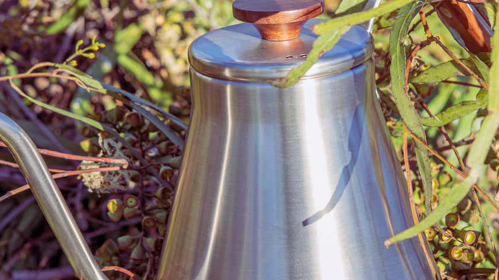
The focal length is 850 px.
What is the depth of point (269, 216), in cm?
41.7
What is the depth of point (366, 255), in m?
0.426
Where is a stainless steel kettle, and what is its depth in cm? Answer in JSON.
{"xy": [274, 209], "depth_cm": 41.7}
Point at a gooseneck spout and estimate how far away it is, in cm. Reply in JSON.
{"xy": [59, 213], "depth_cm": 42.3}
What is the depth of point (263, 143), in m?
0.415
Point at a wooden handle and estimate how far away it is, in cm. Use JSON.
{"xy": [482, 45], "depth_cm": 47.0}
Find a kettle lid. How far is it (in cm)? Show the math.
Pixel: (274, 40)
Edge pixels: (190, 49), (368, 33)
Size in the image = √((368 − 190)² + (49 − 33)²) = 179 px
Actual size ≈ 8.8 cm
Depth = focal length × actual size ÷ size in the image = 850 × 8.8 ÷ 179 = 41.8 cm
